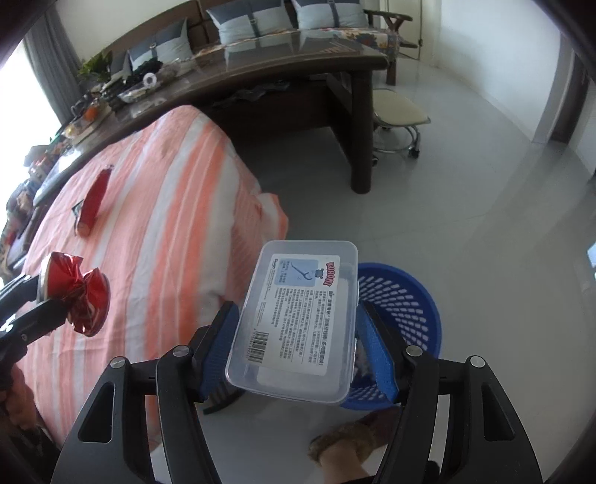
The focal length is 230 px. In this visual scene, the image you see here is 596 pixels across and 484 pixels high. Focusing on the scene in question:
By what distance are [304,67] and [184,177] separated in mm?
374

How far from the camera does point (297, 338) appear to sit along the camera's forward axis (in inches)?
3.86

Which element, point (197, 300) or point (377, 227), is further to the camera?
point (377, 227)

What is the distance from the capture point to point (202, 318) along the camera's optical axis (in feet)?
0.545

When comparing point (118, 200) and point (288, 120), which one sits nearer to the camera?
point (118, 200)

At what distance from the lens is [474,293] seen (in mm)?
542

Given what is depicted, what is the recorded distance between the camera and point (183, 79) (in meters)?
0.494

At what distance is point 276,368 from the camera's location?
0.293ft

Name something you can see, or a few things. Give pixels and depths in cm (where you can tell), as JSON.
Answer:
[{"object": "wheeled stool", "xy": [398, 115], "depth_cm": 66.6}, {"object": "blue trash basket", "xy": [405, 298], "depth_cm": 39.3}, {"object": "clear plastic box", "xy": [298, 319]}, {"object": "dark glass-topped desk", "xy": [298, 67]}]

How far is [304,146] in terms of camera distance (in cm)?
94.7

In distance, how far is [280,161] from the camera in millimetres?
915

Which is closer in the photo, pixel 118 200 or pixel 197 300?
pixel 197 300

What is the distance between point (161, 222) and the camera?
214 millimetres

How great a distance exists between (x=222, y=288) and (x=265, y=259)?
7.9 centimetres

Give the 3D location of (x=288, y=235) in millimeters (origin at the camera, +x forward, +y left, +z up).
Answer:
(729, 23, 36)

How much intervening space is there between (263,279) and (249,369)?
4.7cm

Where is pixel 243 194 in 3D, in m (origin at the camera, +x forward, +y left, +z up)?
(0.255, 0.060, 0.060)
